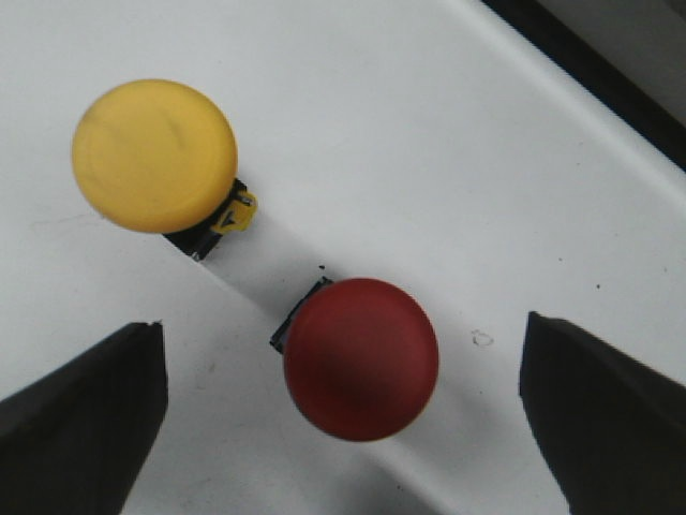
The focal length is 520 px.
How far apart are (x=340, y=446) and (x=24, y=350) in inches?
4.63

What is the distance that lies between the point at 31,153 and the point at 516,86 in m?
0.197

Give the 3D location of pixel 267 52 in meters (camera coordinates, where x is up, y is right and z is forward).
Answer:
(0.074, -0.031, 0.215)

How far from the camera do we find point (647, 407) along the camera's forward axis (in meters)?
0.071

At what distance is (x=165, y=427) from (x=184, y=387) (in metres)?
0.015

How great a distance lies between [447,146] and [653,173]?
0.096m

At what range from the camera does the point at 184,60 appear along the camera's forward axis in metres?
0.208

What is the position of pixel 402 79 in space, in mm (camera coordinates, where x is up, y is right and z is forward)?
(65, 25, 223)

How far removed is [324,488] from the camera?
0.195 m

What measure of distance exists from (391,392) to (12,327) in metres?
0.139

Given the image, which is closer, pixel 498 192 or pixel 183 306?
pixel 183 306

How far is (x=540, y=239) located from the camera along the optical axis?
0.223 m

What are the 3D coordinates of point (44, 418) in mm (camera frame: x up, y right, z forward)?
(-23, -37, 66)

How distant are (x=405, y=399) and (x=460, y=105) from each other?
14.0cm

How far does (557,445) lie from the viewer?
92mm

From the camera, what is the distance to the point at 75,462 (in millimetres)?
73

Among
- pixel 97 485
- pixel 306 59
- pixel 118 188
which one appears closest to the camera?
pixel 97 485

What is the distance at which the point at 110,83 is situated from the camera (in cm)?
20.2

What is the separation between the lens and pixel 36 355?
0.606ft

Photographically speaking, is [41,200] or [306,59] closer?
[41,200]

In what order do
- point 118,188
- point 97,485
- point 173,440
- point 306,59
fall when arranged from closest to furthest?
point 97,485, point 118,188, point 173,440, point 306,59

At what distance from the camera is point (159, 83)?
13.1cm

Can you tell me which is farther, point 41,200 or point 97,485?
point 41,200
